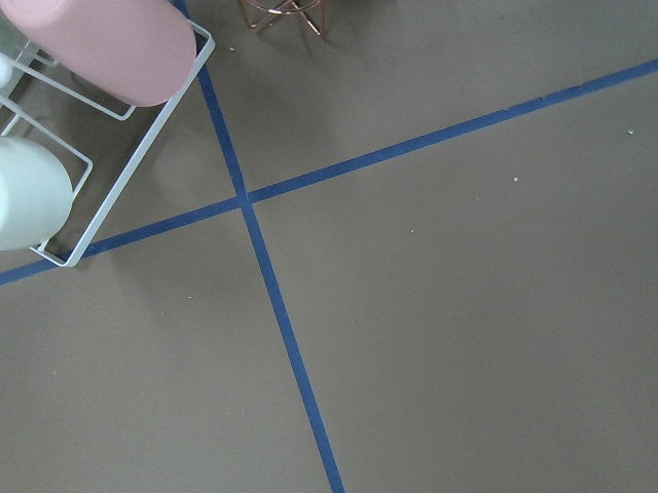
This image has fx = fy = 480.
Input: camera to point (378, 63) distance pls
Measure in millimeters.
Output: 402 mm.
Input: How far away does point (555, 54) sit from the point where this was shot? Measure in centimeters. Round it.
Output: 40 cm.
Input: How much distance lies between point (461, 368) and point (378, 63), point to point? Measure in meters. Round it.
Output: 0.26 m.
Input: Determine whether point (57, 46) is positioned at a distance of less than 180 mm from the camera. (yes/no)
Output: No.
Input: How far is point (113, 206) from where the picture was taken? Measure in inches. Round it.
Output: 15 in.
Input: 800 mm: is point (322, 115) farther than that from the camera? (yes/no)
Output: No.
